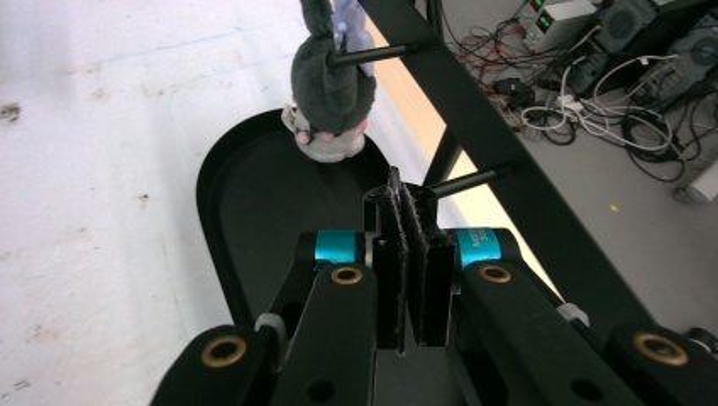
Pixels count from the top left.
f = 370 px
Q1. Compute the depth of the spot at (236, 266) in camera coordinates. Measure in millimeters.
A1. The distance between the lens and the spot at (236, 266) is 287 millimeters.

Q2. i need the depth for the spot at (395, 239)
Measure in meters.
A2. The spot at (395, 239) appears at a camera distance of 0.078 meters.

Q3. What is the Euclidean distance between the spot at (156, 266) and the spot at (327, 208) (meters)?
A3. From the spot at (156, 266) to the spot at (327, 208) it is 0.140 meters.

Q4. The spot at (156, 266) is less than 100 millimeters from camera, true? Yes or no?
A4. no

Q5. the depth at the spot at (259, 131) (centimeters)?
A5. In this image, the depth of the spot at (259, 131) is roughly 33.4 centimeters.

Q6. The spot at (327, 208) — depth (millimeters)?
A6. The spot at (327, 208) sits 317 millimeters from the camera.

